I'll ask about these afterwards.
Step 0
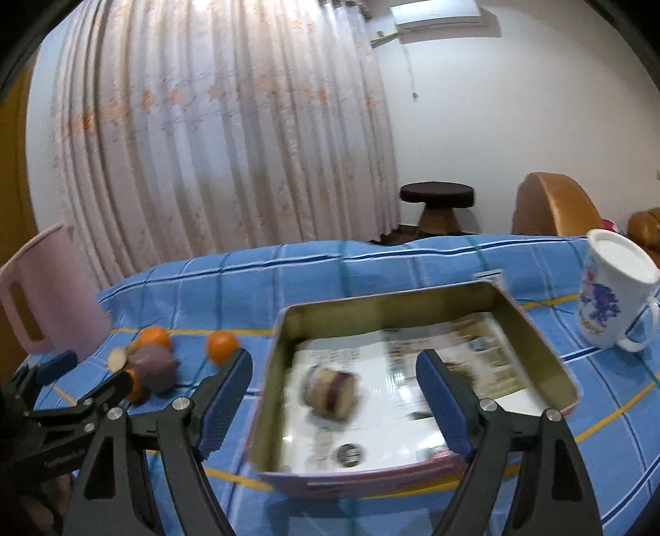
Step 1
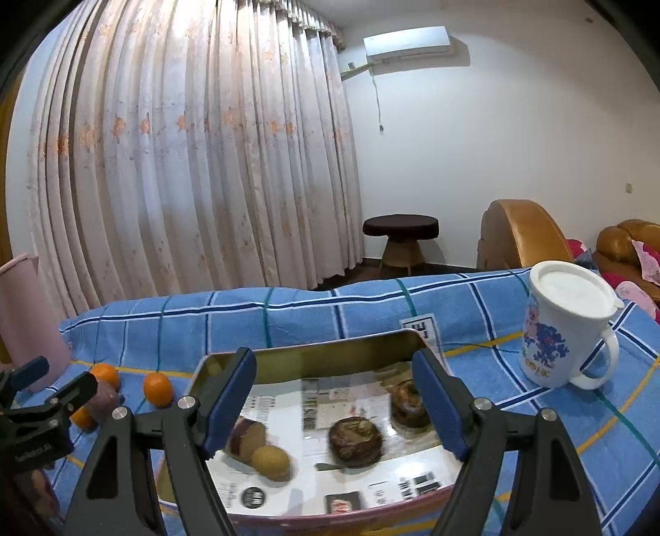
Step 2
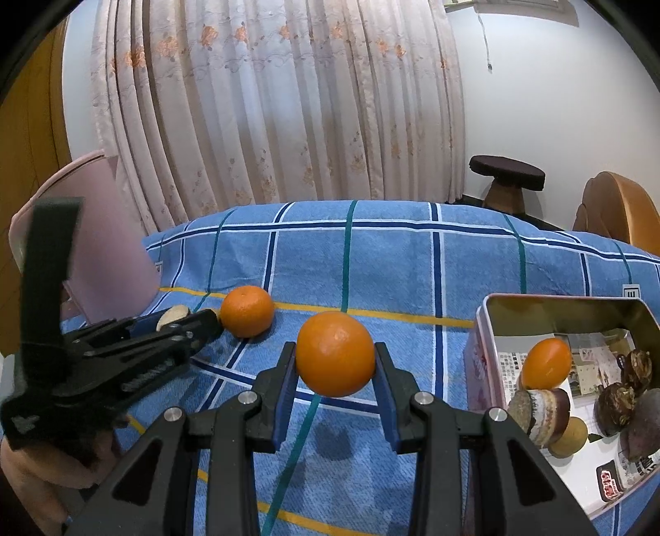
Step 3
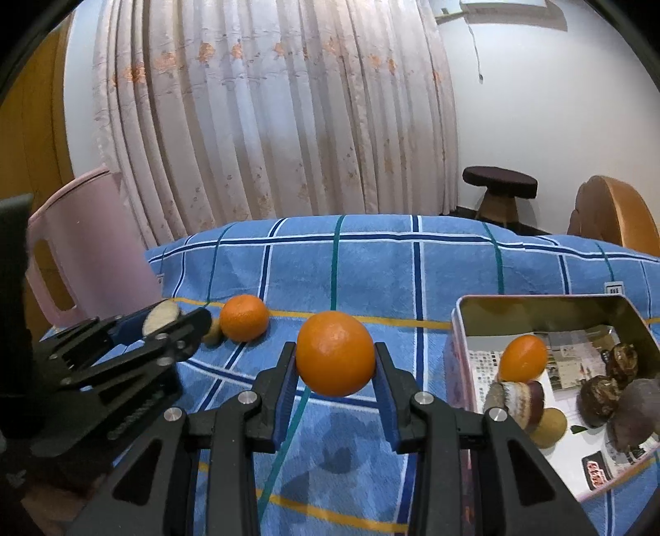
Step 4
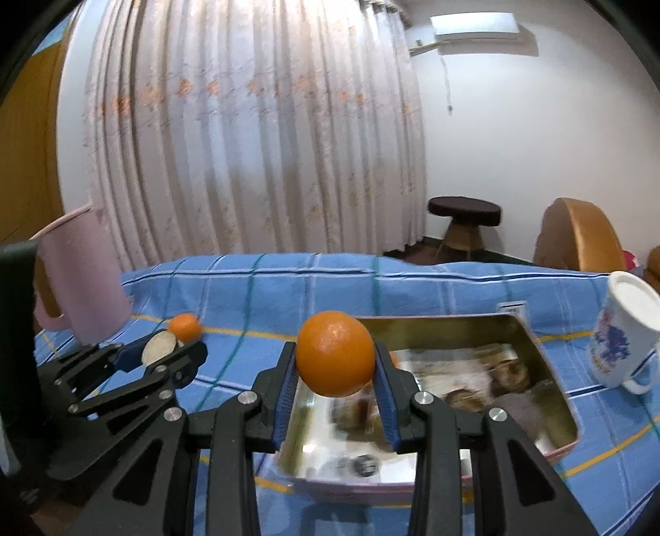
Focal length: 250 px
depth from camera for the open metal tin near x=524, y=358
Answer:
approximately 18.2 cm
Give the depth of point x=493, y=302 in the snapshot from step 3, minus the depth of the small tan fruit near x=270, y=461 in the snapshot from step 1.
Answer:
2.1 cm
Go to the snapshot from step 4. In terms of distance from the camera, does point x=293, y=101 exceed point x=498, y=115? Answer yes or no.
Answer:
no
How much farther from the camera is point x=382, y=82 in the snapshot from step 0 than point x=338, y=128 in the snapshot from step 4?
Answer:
47.5 cm
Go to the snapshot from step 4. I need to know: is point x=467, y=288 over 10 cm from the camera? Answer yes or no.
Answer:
yes
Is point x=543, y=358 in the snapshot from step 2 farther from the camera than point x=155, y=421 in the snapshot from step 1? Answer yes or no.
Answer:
yes
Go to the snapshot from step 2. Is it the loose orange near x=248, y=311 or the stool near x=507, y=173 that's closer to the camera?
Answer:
the loose orange
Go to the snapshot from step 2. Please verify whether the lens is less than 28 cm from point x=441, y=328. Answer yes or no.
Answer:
yes
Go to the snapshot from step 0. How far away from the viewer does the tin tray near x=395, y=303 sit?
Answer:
approximately 22.2 cm
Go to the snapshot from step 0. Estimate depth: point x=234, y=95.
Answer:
approximately 92.8 cm
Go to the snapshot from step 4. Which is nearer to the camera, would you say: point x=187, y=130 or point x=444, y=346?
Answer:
point x=444, y=346
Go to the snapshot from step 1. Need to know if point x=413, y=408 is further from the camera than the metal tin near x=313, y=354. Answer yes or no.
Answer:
no
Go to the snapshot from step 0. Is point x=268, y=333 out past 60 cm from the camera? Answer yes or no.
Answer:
no
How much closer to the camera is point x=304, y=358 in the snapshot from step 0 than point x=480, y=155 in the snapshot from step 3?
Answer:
160.1 cm
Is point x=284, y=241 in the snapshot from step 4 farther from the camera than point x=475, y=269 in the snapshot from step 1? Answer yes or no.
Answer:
no
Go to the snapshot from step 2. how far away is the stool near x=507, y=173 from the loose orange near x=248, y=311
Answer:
approximately 185.5 cm
